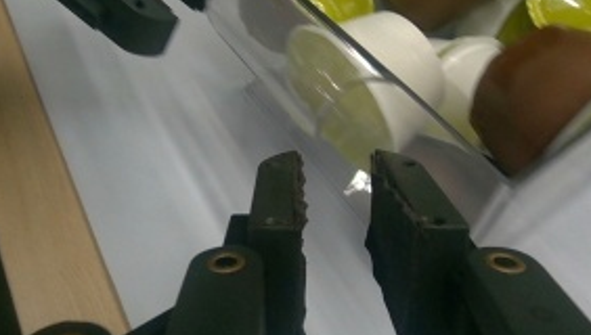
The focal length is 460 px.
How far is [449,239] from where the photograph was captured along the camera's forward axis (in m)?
0.067

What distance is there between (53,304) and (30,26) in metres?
0.182

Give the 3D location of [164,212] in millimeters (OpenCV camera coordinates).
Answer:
(-57, 20, 200)

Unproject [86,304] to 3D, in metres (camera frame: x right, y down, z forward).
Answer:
(-0.083, 0.054, 0.181)

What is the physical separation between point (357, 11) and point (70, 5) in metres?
0.097

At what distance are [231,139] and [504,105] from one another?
0.430ft

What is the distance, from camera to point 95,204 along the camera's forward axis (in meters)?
0.204

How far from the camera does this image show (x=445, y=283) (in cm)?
6.9

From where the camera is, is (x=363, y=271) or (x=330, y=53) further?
(x=363, y=271)

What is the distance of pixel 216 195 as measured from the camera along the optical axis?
0.203m

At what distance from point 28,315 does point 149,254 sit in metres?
0.051

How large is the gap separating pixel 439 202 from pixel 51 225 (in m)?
0.185

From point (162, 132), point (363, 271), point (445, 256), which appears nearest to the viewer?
point (445, 256)

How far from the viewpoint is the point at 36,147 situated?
22.7 centimetres

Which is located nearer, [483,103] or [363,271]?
[483,103]

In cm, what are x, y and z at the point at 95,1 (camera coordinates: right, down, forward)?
(-6.0, -5.0, 13.5)

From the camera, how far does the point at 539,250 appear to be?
180 mm

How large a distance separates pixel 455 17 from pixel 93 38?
0.664 ft

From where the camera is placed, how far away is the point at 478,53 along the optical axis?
16.2 centimetres

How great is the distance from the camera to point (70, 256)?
0.632 feet

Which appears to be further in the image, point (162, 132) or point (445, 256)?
point (162, 132)

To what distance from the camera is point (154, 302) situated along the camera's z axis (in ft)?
0.585

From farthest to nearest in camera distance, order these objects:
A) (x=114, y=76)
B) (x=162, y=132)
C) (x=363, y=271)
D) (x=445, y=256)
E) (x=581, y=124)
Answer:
(x=114, y=76)
(x=162, y=132)
(x=363, y=271)
(x=581, y=124)
(x=445, y=256)
